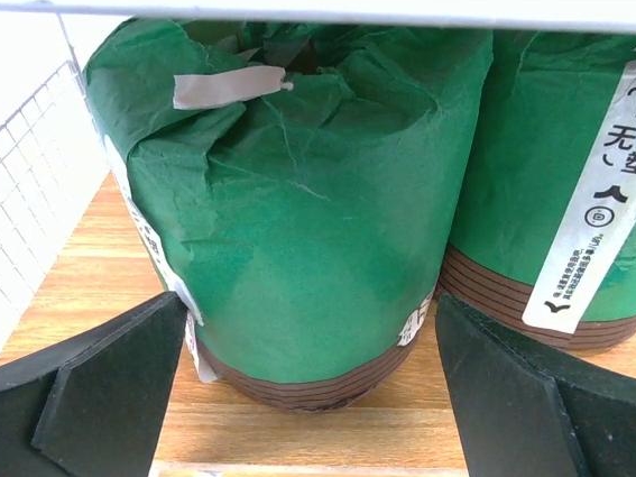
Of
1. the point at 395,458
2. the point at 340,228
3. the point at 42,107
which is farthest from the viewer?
the point at 42,107

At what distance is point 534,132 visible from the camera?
0.128 meters

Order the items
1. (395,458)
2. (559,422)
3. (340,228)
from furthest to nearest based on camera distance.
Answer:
(395,458) → (340,228) → (559,422)

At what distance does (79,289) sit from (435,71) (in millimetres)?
188

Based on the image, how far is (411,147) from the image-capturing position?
0.100m

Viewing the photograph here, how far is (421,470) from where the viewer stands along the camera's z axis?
0.153 m

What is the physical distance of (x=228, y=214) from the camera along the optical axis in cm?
9.8

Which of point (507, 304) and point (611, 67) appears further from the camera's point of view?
point (507, 304)

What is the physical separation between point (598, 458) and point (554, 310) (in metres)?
0.115

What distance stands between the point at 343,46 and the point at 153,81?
0.164 feet

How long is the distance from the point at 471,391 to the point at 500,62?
9.3 centimetres

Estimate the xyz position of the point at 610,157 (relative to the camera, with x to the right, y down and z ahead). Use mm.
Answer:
(82, -23, 121)

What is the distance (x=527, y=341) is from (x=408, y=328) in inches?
2.58

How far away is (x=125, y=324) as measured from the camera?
0.111 meters

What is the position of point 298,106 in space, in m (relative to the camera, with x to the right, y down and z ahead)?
(-0.004, -0.030, 0.101)

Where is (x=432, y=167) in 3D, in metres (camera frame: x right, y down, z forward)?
(0.029, -0.018, 0.109)

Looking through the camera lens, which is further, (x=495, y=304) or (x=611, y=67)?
(x=495, y=304)

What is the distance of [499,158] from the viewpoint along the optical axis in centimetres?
14.0

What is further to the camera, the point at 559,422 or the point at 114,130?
the point at 114,130

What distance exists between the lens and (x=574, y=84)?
0.384 ft

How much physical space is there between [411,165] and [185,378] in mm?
129

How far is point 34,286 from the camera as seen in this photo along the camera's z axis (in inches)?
8.31

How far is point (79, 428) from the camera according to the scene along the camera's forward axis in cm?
8.3
